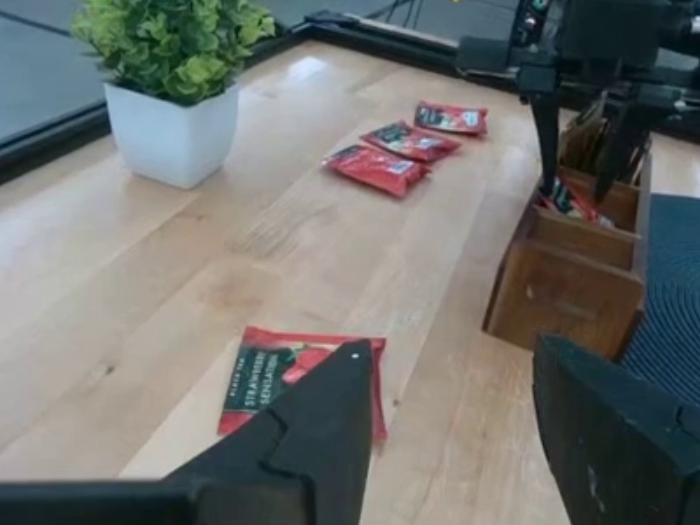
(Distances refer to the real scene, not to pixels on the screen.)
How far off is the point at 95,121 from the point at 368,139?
22.7 centimetres

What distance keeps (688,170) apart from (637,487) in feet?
2.07

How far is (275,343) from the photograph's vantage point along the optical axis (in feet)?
1.00

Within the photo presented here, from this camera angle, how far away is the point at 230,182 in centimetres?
44.1

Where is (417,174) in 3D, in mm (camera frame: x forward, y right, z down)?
(472, 57, -74)

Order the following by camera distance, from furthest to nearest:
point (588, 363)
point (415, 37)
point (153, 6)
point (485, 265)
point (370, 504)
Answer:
point (415, 37)
point (485, 265)
point (153, 6)
point (370, 504)
point (588, 363)

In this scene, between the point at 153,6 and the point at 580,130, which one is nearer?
the point at 153,6

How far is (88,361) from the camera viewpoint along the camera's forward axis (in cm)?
29.1

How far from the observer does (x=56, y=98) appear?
2.48 m

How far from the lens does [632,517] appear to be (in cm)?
6.7

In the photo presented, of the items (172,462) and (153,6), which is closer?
(172,462)

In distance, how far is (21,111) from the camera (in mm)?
2351

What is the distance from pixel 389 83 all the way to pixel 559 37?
14.69 inches

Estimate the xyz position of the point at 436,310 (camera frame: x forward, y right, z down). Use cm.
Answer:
(34.9, 5.4, 3.0)

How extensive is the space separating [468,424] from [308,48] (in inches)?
23.08

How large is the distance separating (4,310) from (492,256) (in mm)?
301

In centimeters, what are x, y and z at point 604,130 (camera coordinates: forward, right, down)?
(40.6, 19.1, -9.9)

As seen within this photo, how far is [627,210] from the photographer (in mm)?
364

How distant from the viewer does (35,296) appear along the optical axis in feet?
1.06

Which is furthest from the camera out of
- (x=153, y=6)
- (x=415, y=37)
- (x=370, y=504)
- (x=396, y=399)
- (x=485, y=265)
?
(x=415, y=37)

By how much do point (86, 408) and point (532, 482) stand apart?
20.8 cm

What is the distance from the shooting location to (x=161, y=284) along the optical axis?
341mm

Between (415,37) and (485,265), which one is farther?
(415,37)
